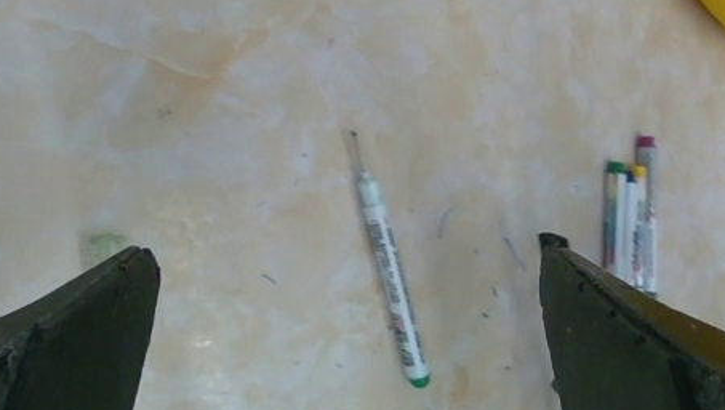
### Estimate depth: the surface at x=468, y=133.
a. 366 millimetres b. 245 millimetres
a.

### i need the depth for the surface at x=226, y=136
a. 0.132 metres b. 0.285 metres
b.

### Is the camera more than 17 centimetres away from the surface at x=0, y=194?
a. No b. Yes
b.

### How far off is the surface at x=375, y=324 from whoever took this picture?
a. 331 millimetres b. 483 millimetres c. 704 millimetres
a.

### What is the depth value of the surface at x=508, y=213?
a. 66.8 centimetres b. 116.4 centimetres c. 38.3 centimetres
c.

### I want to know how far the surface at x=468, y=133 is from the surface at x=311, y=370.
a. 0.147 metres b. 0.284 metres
a.

